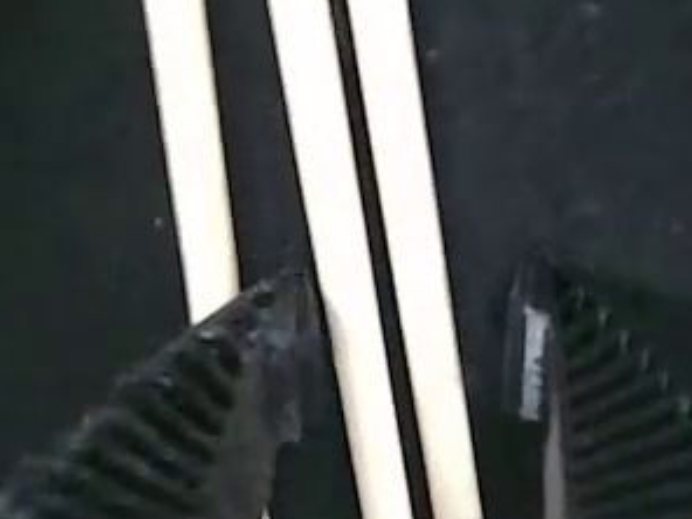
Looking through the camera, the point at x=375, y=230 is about 12 centimetres away.
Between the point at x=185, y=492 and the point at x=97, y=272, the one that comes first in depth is the point at x=185, y=492.
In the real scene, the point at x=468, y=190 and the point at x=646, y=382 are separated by 3 centimetres, point to point.
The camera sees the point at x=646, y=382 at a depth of 10 centimetres.
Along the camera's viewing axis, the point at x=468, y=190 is 11 centimetres out.
